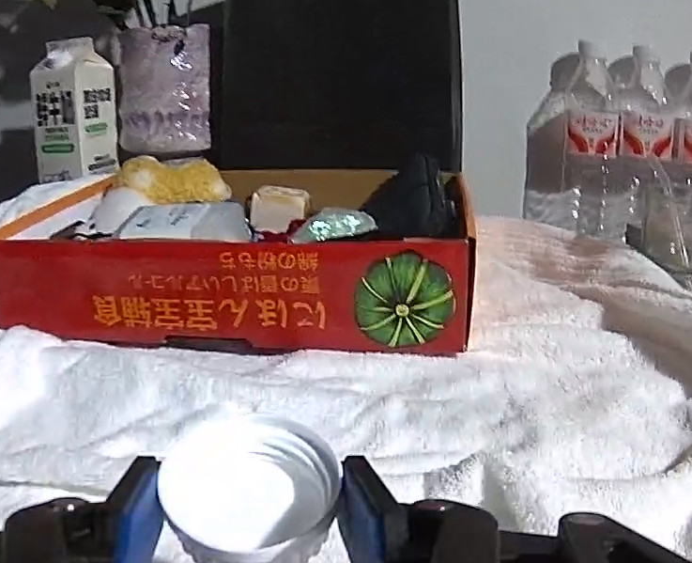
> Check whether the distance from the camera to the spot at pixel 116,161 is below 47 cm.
no
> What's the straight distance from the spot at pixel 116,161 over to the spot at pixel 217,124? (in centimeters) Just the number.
13
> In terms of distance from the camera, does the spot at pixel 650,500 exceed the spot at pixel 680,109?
no
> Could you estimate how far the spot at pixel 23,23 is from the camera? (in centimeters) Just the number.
88
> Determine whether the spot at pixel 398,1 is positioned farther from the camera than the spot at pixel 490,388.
yes
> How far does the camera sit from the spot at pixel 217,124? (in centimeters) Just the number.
75
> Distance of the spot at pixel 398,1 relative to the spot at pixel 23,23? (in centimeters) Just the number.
57
